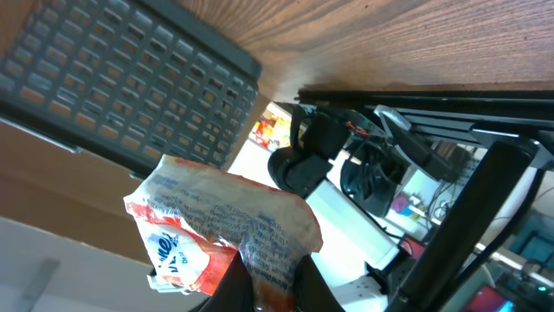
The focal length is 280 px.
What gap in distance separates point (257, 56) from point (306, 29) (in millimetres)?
228

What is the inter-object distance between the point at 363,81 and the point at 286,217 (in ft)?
0.86

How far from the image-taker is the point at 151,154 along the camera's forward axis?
0.47m

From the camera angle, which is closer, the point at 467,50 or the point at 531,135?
the point at 467,50

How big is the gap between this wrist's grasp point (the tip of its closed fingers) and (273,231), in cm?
1.8

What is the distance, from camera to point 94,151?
42.7 centimetres

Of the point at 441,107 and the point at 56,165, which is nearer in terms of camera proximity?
the point at 441,107

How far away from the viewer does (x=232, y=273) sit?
71 mm

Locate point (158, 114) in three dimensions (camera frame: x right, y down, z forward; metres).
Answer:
(-0.193, -0.067, 0.468)

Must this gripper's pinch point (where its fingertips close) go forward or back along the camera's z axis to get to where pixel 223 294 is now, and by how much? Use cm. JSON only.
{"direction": "back", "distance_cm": 3.3}

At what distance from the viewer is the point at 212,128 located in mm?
511

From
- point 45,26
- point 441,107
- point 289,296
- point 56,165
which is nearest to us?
point 289,296

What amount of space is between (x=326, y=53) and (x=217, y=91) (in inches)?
10.23

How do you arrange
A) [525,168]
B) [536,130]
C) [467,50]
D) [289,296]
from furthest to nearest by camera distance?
[525,168], [536,130], [467,50], [289,296]

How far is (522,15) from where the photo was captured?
0.13 metres

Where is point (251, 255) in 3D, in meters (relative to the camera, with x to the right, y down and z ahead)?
(-0.006, 0.028, 0.079)

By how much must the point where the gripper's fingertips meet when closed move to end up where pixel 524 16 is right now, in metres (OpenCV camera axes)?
(0.113, -0.098, 0.031)

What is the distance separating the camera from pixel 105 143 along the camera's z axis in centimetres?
44.1

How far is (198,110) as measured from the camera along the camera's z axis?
19.43 inches

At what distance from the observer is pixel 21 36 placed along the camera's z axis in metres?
0.40

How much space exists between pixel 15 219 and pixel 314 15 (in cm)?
97.7

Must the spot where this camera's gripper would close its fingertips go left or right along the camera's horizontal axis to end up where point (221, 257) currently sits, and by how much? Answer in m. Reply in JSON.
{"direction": "left", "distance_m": 0.017}

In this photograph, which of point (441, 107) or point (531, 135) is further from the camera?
point (441, 107)

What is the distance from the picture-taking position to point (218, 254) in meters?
0.09

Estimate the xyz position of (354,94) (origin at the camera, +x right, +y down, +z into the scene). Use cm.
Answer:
(10.6, -8.1, 37.2)

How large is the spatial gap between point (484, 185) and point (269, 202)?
0.22m

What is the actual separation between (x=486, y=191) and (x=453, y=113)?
0.231ft
